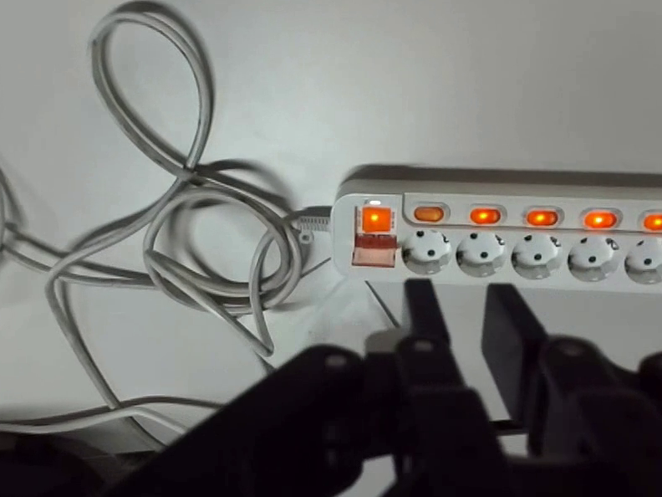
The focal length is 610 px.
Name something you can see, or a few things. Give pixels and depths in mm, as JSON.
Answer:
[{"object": "lit orange switch", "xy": [485, 216], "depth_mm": 457}, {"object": "lit main switch", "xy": [378, 218], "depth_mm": 471}, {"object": "bare round socket", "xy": [481, 253], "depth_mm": 481}]

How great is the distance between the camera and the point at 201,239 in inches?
21.13

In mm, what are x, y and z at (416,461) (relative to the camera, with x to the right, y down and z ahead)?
(13, 33, 94)

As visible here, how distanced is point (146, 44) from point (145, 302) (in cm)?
22.9

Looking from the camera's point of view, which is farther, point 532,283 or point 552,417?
point 532,283

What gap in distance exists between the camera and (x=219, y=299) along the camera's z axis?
55.8 centimetres

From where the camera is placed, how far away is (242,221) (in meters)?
0.524

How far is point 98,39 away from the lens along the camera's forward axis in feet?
1.524

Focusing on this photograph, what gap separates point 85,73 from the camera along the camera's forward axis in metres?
0.485

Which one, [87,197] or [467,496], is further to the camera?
[87,197]

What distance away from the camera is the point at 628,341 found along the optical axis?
534 millimetres

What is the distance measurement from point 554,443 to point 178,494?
0.074 metres

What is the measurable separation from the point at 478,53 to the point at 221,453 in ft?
1.344

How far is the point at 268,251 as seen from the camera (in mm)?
534

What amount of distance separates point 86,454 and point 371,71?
1.644 feet

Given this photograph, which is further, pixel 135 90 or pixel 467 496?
pixel 135 90

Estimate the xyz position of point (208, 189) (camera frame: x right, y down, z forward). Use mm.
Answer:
(-94, -45, 475)

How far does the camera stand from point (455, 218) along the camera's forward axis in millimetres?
462
